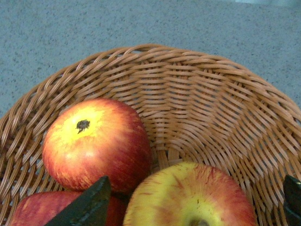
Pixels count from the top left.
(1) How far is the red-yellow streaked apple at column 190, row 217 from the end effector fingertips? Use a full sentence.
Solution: The Euclidean distance from the gripper fingertips to the red-yellow streaked apple at column 190, row 217 is 0.025 m.
